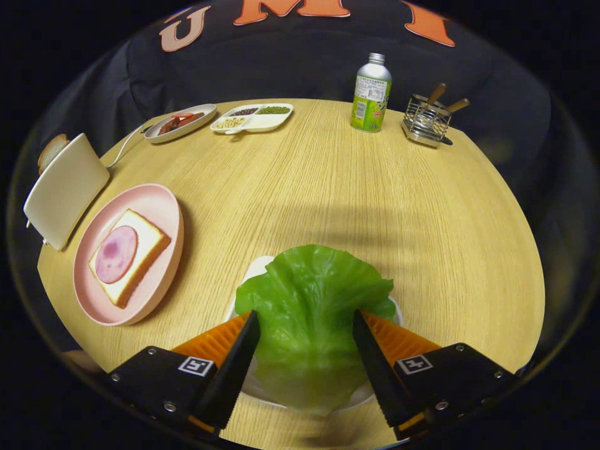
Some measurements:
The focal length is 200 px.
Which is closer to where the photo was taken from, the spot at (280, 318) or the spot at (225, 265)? spot at (280, 318)
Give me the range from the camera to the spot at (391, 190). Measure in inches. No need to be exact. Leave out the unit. 9
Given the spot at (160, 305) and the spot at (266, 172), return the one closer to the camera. spot at (160, 305)
